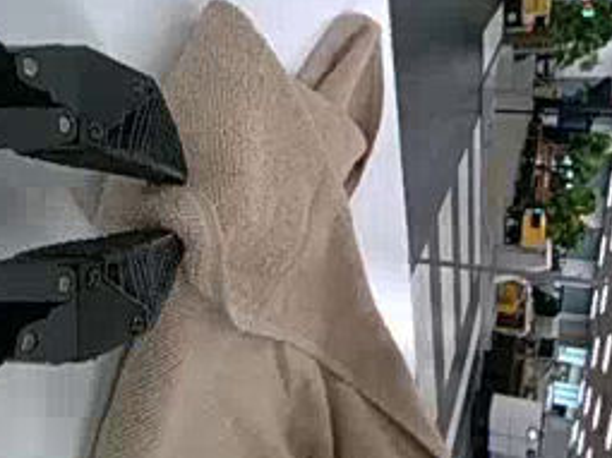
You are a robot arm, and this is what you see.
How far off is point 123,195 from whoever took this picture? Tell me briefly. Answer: The camera sees point 123,195 at a depth of 10.4 in.
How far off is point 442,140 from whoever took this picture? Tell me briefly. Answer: The camera sees point 442,140 at a depth of 176.7 in.
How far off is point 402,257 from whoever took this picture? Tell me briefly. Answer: The camera sees point 402,257 at a depth of 25.2 in.
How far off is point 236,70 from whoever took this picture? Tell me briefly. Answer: The camera sees point 236,70 at a depth of 10.4 in.
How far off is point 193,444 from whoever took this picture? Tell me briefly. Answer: The camera sees point 193,444 at a depth of 12.5 in.
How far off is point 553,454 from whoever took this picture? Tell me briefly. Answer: The camera sees point 553,454 at a depth of 401.4 in.
